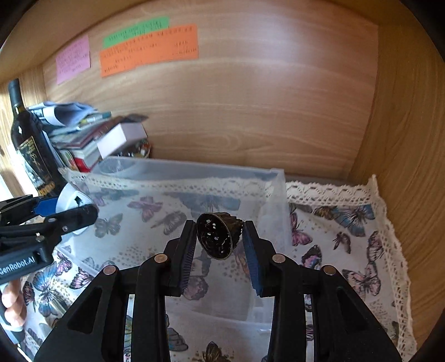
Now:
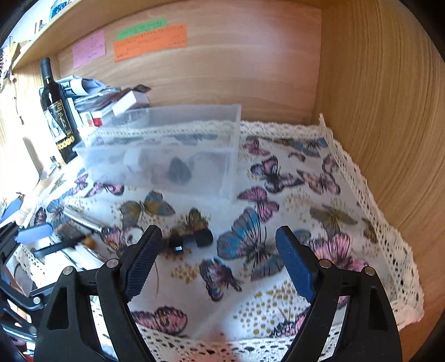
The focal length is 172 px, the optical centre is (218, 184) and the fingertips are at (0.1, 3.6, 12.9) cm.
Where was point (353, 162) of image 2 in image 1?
[403, 255]
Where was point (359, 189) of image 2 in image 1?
[399, 286]
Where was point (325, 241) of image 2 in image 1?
out of view
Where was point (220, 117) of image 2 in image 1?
[247, 179]
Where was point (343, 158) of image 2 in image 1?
[393, 245]
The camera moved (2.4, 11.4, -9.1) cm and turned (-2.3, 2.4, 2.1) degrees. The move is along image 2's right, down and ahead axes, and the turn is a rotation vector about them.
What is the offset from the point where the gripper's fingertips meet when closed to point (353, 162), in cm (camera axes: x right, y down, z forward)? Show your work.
Same point in image 1: (403, 255)
Lens distortion: too large to triangulate
Depth ≈ 21.2 cm
Right of the camera ≈ 21.8 cm
Down from the camera ≈ -3.5 cm
Offset = (right, down, depth) − fingertips = (21.8, -3.5, 21.2) − (0.1, 3.6, 12.9) = (21.7, -7.1, 8.3) cm
Between the fingers? no
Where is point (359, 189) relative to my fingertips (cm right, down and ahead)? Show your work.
Same point in image 1: (399, 286)
Lens distortion: too large to triangulate
Depth ≈ 19.6 cm
Right of the camera ≈ 21.6 cm
Down from the camera ≈ 0.7 cm
Offset = (right, down, depth) − fingertips = (21.6, 0.7, 19.6) − (0.1, 3.6, 12.9) = (21.5, -2.9, 6.7) cm
Between the fingers? no
